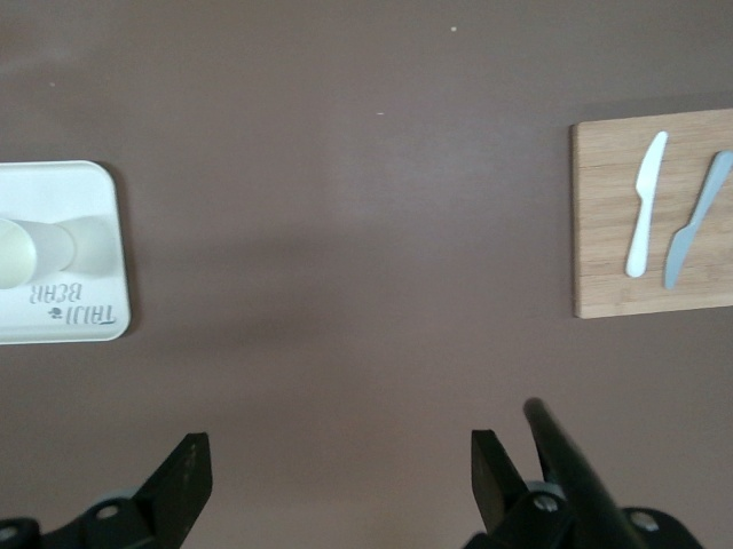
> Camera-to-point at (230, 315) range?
55.9 centimeters
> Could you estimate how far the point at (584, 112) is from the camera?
52.5 centimeters
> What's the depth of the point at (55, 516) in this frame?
60.0 centimeters
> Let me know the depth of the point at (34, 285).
54.7 centimeters
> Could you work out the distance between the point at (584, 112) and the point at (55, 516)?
86.6 centimeters
